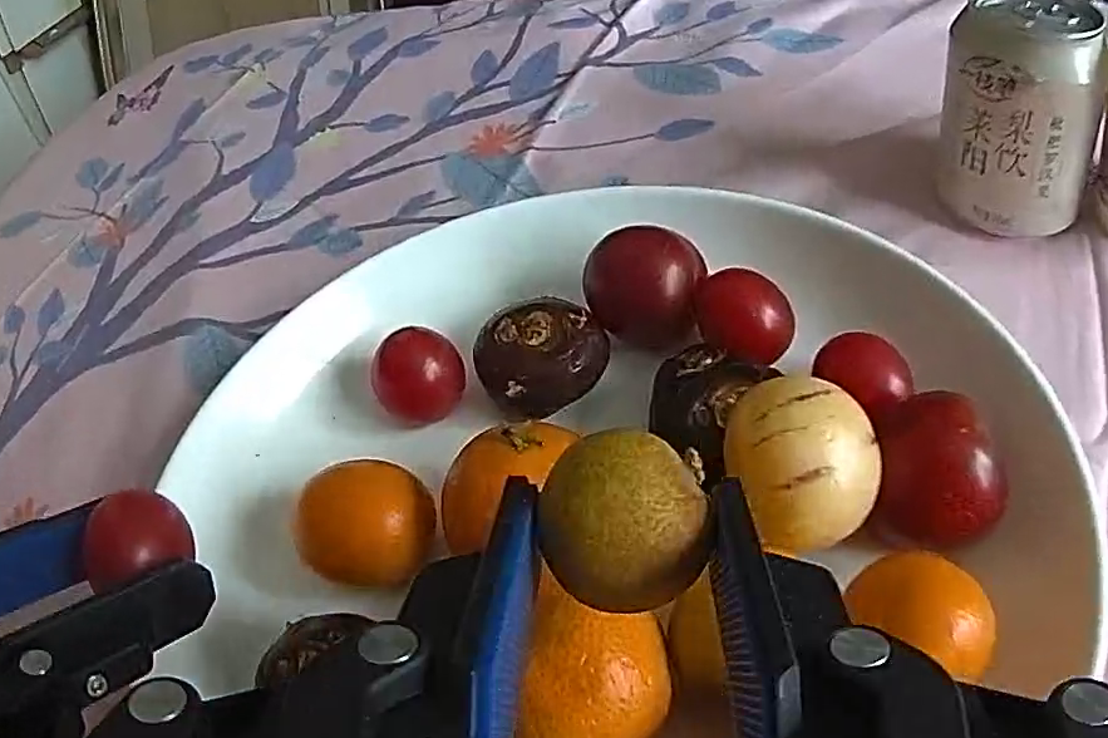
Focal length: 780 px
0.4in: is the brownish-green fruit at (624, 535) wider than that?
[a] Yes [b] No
a
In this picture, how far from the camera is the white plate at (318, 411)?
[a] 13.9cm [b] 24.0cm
b
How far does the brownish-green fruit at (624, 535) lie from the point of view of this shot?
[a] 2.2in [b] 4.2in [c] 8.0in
b
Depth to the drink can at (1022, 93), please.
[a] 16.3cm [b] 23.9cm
b
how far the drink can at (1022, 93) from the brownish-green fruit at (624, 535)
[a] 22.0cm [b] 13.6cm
a
